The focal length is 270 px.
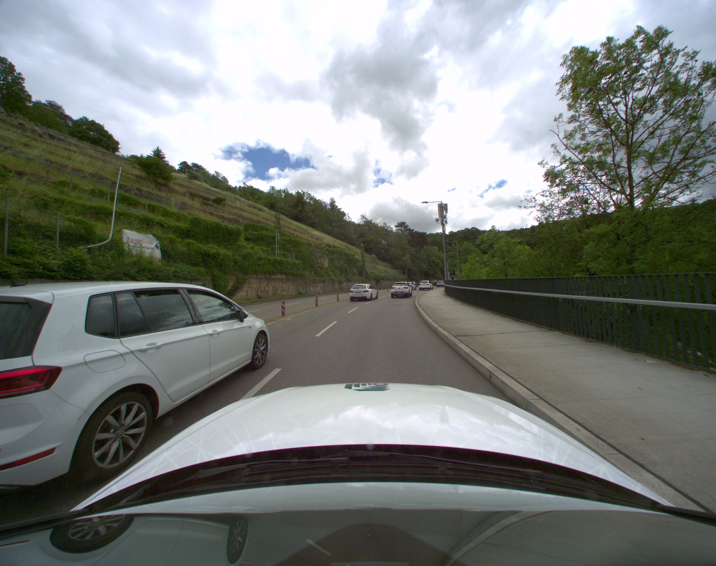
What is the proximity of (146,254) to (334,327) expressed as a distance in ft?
40.2

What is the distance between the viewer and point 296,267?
102ft

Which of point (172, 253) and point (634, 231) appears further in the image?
point (172, 253)

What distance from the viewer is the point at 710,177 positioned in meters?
6.02

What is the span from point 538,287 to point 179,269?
17.3m

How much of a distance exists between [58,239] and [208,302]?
13.2 m

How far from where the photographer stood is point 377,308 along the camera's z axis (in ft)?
50.6

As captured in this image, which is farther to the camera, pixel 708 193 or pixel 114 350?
pixel 708 193

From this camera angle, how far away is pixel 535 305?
7.49 meters

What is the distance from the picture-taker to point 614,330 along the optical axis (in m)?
4.99

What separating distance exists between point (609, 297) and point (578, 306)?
102 centimetres

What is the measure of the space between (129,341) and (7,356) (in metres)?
0.76

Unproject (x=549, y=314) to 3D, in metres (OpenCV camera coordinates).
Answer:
(4.77, 0.84, 6.86)

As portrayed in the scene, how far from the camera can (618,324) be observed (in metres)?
4.87

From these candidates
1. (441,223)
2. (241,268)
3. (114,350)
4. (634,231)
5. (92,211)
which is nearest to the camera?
(114,350)

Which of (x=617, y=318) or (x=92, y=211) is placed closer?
(x=617, y=318)

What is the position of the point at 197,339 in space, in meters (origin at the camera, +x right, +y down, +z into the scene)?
(-1.96, 0.68, 3.18)

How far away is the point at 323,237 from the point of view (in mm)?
60401

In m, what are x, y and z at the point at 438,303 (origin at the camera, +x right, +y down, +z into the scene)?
(4.35, 1.27, 15.53)

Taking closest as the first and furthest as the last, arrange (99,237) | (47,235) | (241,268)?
(47,235)
(99,237)
(241,268)

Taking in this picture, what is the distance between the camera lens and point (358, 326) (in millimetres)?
9565

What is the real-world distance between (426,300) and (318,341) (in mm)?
12933

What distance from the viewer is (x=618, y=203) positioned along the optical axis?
7284 millimetres
